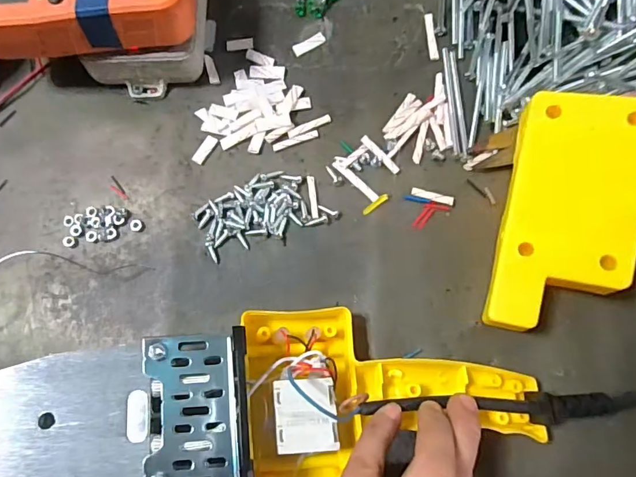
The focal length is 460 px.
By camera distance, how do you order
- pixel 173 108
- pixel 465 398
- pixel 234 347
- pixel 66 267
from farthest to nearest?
pixel 173 108 → pixel 66 267 → pixel 465 398 → pixel 234 347

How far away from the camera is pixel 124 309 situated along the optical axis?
10.30 inches

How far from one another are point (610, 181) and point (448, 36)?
0.13m

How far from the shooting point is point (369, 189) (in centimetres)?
28.6

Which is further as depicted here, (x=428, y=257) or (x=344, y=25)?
(x=344, y=25)

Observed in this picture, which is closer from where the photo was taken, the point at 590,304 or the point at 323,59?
the point at 590,304

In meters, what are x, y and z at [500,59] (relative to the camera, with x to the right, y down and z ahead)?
(0.105, -0.105, 0.304)

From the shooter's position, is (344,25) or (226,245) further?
(344,25)

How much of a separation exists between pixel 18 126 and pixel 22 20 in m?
0.08

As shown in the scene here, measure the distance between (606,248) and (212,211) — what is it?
0.684ft

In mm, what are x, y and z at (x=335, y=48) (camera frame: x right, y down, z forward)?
(7, -120, 311)

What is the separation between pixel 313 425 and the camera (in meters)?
0.22

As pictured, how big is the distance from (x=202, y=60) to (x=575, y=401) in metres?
0.29

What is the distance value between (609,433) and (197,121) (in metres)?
0.29

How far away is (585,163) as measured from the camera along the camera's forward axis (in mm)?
262

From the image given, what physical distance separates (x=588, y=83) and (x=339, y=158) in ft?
0.49

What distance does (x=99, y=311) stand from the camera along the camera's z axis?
10.24 inches

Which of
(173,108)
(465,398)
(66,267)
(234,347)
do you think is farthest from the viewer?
(173,108)

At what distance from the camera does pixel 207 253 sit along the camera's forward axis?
0.27 meters

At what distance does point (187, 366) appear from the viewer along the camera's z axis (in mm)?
216

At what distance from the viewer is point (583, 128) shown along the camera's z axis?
266mm

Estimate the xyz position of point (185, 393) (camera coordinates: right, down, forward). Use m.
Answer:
(-0.066, 0.077, 0.212)

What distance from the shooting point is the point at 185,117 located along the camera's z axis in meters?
0.29
